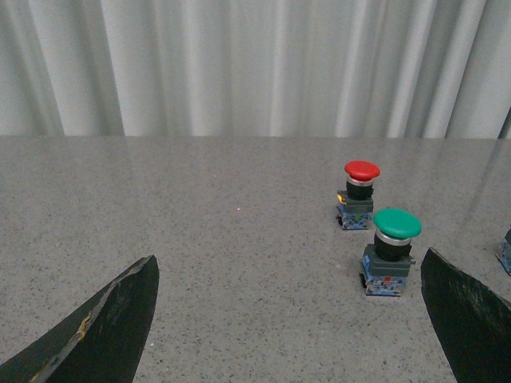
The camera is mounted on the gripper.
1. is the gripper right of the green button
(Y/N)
N
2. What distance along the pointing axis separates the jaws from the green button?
About 0.129 m.
